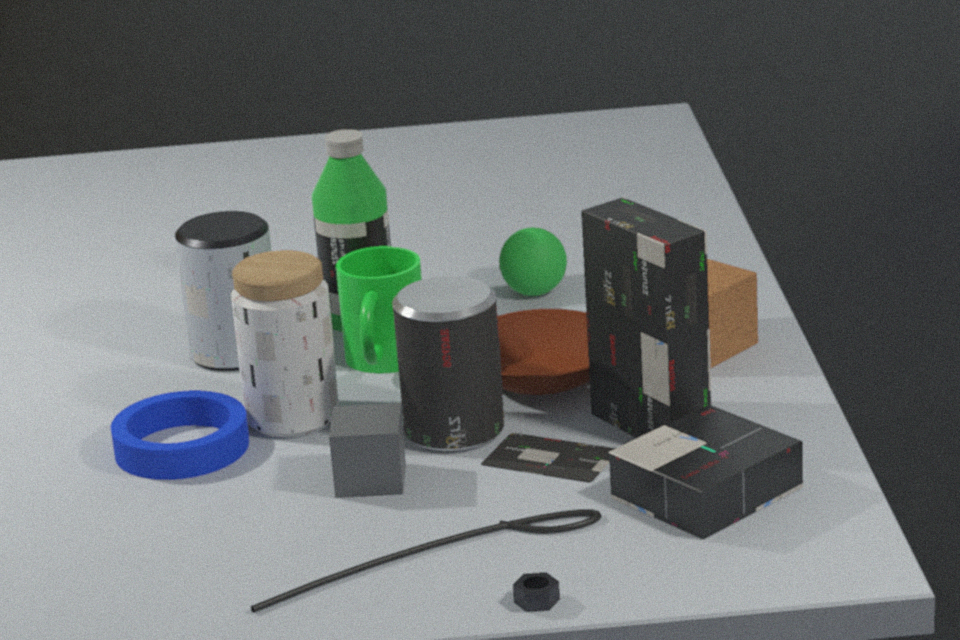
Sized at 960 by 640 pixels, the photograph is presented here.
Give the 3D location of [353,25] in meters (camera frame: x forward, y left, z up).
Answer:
(5.114, 0.285, 0.662)

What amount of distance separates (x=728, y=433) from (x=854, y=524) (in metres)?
0.110

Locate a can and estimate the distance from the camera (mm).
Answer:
(449,363), 1601 mm

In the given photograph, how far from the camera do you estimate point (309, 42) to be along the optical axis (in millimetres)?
5013

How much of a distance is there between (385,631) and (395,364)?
0.384 m

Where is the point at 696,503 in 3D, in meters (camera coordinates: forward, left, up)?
(1.486, -0.142, -0.120)

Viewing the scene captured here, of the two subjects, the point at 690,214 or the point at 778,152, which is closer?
the point at 690,214

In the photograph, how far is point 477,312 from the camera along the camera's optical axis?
62.81 inches

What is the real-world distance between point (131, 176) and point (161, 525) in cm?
73.3

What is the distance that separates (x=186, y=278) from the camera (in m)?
1.767

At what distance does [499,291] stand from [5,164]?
0.639 m

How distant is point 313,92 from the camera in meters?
4.678

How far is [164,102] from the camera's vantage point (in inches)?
184.30

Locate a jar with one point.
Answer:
(284, 343)

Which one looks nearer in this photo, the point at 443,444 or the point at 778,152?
the point at 443,444

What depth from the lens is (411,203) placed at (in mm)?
2108

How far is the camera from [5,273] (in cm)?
201.2

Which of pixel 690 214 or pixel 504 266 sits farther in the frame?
pixel 690 214

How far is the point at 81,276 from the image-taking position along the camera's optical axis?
1994mm
